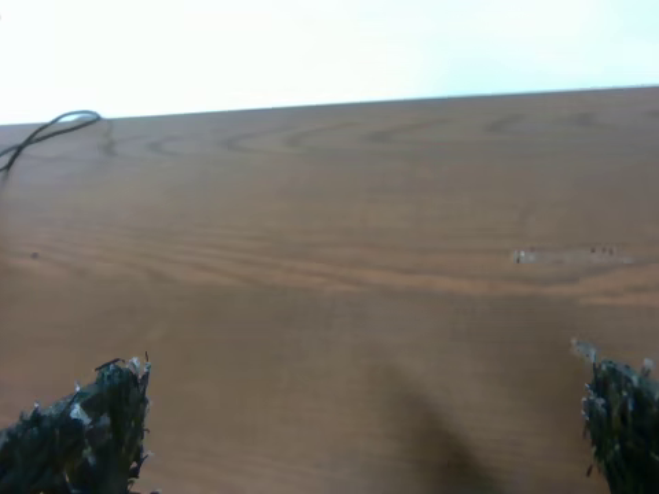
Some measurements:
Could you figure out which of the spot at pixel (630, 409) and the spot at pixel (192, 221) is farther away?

spot at pixel (192, 221)

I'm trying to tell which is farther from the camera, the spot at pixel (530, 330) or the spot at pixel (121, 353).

spot at pixel (121, 353)

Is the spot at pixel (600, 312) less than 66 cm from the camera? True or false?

true

